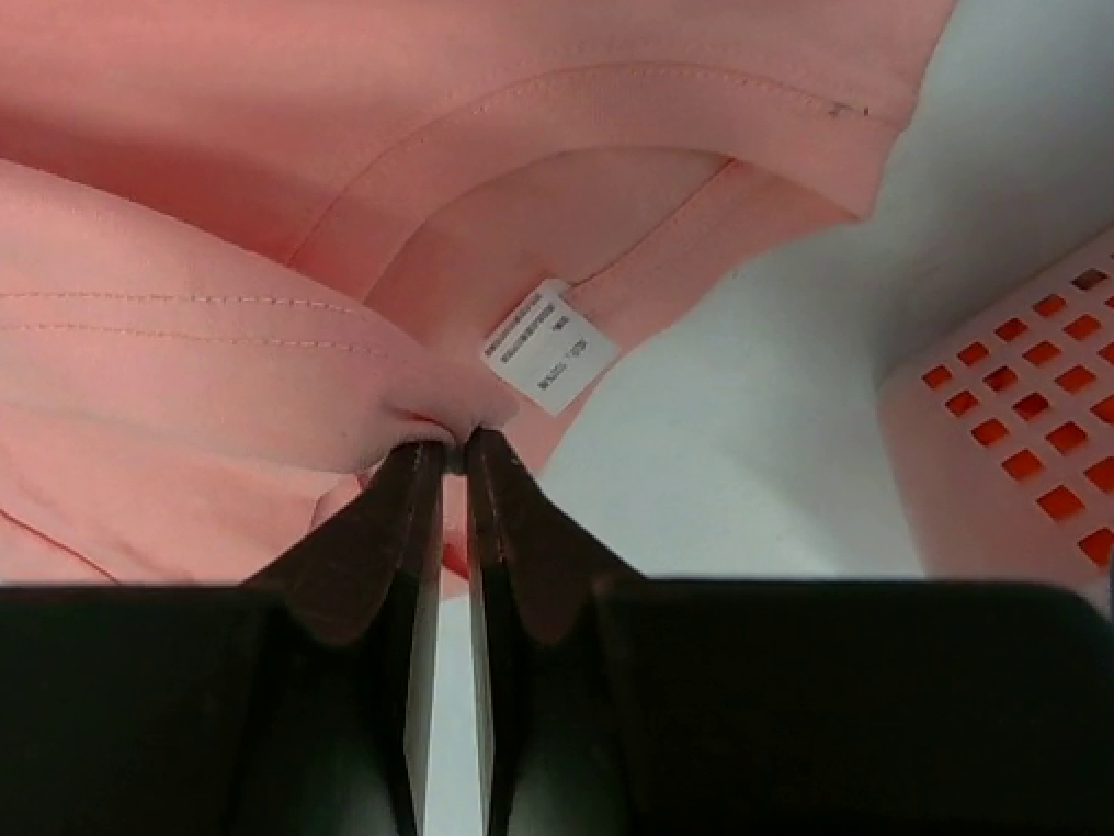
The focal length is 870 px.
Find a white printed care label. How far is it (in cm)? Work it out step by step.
Position in the image: (544, 352)
Edges: (513, 311), (587, 386)
Size in the image = sqrt((587 - 513)**2 + (386 - 311)**2) = 105 px
Real size ~ 2.6 cm
Depth = focal length * real size / size in the image = 870 * 2.6 / 105 = 21.5 cm
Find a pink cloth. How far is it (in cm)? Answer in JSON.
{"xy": [185, 117], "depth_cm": 18.7}
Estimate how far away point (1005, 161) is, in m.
0.210
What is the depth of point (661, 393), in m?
0.242
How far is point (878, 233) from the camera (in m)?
0.219
